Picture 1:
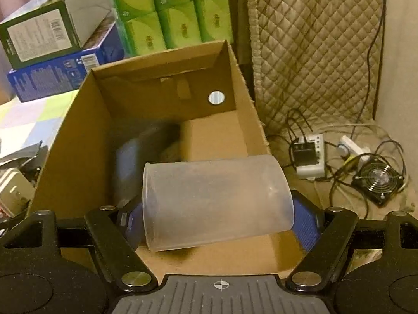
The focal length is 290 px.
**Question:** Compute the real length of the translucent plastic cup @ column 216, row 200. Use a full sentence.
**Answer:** The object referred to as the translucent plastic cup @ column 216, row 200 is roughly 6.4 centimeters long.

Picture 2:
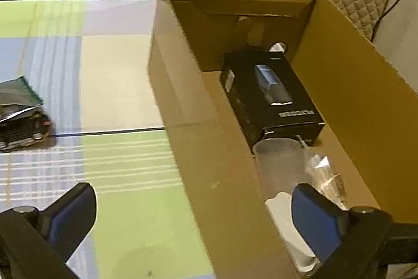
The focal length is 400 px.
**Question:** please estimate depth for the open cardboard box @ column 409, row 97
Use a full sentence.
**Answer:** The depth of the open cardboard box @ column 409, row 97 is 36.2 centimeters.

